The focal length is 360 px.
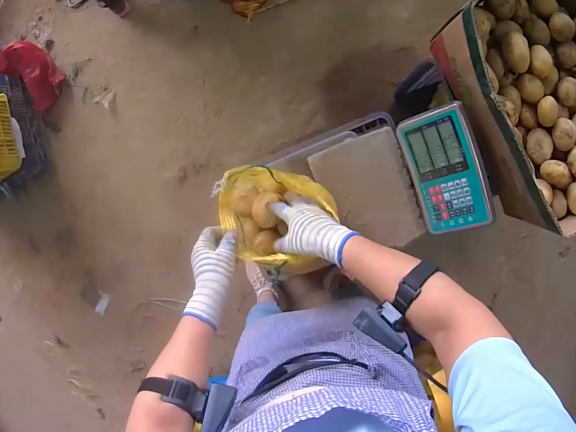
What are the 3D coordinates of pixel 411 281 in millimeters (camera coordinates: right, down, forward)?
(139, 70, 374)

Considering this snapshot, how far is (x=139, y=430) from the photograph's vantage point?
298mm

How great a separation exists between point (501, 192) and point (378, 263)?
1.392ft

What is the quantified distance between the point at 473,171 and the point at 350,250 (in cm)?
30.5

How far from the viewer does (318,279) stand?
1204 mm

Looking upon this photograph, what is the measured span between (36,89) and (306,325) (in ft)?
4.879

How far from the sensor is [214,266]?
0.483 meters

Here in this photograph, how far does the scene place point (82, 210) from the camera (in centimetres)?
127.6

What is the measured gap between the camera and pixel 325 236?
0.468m

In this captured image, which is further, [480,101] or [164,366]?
[480,101]

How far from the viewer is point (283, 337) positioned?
652mm

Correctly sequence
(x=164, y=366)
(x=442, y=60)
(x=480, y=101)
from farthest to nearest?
(x=442, y=60), (x=480, y=101), (x=164, y=366)

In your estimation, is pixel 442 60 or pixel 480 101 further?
pixel 442 60

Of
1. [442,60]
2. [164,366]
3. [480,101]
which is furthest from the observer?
[442,60]

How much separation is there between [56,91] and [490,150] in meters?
1.569

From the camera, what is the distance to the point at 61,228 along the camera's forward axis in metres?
1.298

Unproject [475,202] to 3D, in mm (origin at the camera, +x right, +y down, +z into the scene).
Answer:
(337, -24, 570)

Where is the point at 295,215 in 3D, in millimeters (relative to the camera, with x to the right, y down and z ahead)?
(10, -1, 514)

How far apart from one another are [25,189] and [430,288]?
1.602m

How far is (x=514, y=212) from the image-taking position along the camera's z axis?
64.1 centimetres

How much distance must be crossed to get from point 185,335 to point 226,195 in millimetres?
228

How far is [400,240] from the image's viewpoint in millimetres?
694
